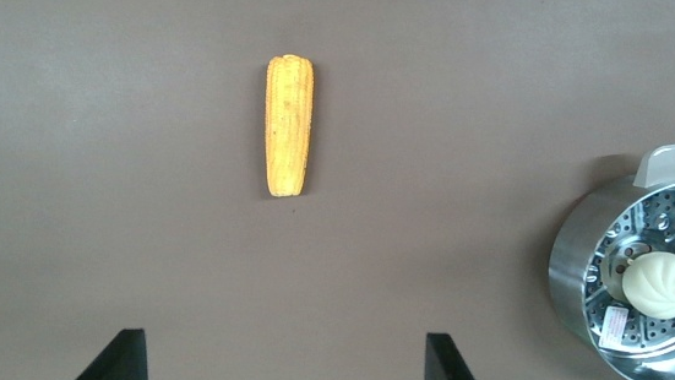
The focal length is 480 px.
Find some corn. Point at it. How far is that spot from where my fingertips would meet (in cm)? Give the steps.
Where the fingertips would meet: at (290, 343), depth ≈ 16.4 cm
Corn: at (289, 71), depth ≈ 50.6 cm
Ahead = object depth - fingertip depth = 50.6 - 16.4 = 34.2 cm
Right of the fingertips ≈ -2.3 cm
Down from the fingertips ≈ -16.6 cm
Total distance = √(ahead² + right² + down²) = √(34.2² + (-2.3)² + (-16.6)²) = 38.1 cm
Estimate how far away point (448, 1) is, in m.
0.55
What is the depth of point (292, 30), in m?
0.55
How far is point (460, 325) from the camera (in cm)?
59.3
